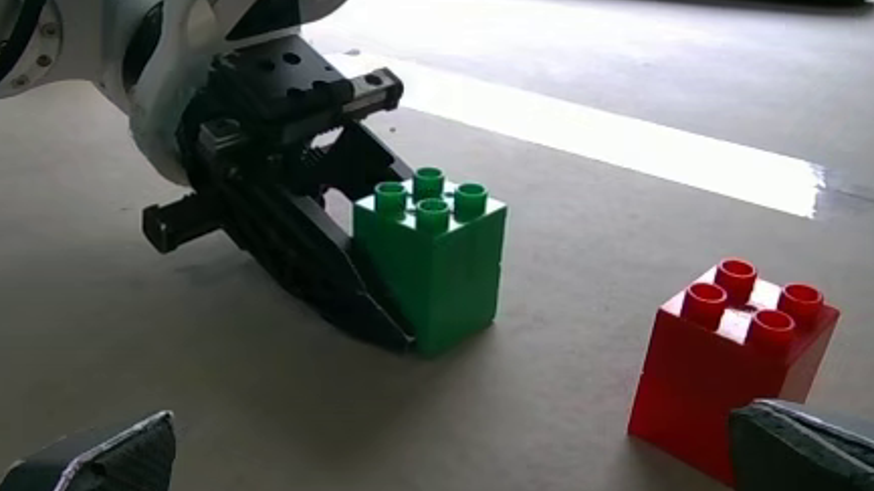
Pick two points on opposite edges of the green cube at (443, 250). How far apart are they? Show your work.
Actual size: about 4.1 cm
Edges: (381, 286), (506, 215)
Size in pixels = sqrt((506 - 381)^2 + (286 - 215)^2) = 144 px
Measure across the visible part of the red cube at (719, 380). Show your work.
Actual size: about 4.7 cm
Edges: (685, 461), (763, 281)
Size in pixels = sqrt((763 - 685)^2 + (461 - 281)^2) = 196 px
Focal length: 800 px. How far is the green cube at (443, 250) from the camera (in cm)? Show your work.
Depth = focal length * actual size / size in pixels = 800 * 4.1 / 144 = 22.8 cm
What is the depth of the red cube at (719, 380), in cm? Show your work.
Depth = focal length * actual size / size in pixels = 800 * 4.7 / 196 = 19.2 cm
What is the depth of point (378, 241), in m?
0.227
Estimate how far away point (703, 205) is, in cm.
31.2
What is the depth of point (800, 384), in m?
0.186
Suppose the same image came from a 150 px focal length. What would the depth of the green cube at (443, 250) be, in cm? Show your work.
Depth = focal length * actual size / size in pixels = 150 * 4.1 / 144 = 4.3 cm
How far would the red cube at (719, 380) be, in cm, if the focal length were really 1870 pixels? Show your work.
Depth = focal length * actual size / size in pixels = 1870 * 4.7 / 196 = 44.8 cm
